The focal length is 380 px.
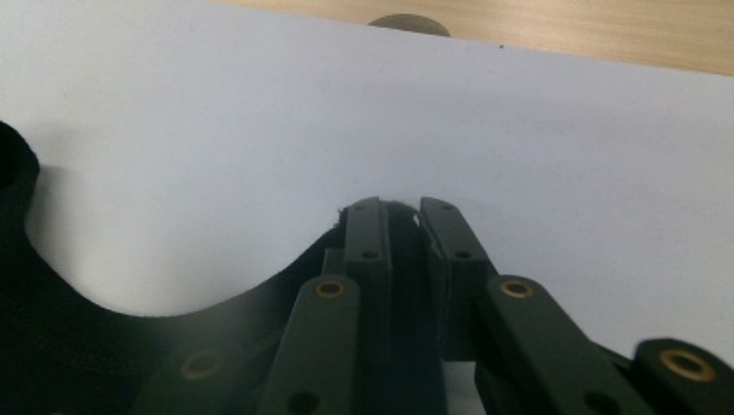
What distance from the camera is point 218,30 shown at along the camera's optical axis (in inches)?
6.84

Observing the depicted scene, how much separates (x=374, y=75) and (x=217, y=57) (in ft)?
0.230

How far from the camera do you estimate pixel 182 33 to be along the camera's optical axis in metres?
0.173

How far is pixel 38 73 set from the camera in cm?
16.3

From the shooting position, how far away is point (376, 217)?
3.67 inches

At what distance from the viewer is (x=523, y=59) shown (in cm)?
15.7

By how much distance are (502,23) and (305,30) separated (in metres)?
0.108

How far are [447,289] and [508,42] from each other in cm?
16.6

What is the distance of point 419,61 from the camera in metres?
0.158

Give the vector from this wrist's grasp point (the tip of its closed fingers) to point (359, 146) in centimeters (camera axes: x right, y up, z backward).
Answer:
(-1.1, 2.9, -2.4)

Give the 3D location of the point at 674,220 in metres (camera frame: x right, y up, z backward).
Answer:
(0.097, -0.004, -0.117)

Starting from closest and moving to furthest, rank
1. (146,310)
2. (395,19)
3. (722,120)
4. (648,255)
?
(146,310) < (648,255) < (722,120) < (395,19)

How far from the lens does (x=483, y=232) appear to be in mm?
118

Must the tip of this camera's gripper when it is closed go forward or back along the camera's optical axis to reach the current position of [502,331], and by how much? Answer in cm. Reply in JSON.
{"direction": "back", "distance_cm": 5.1}

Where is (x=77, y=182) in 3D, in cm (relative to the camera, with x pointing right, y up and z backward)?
(-10.3, 0.9, -13.3)

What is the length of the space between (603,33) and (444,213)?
0.174 m

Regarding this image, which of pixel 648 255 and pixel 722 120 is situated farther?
pixel 722 120

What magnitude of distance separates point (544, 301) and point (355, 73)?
121mm

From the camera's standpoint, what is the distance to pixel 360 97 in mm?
148

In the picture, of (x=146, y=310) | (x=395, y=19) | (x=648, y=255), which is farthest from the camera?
(x=395, y=19)

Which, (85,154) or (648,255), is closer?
(648,255)

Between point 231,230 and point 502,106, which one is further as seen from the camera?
point 502,106

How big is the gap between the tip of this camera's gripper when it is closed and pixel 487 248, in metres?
0.029

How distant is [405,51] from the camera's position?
0.162 m

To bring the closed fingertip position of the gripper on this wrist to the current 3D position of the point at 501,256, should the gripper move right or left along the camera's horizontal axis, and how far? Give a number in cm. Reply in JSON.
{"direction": "right", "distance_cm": 3.2}

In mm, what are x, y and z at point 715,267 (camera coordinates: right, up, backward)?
(102, -18, -109)
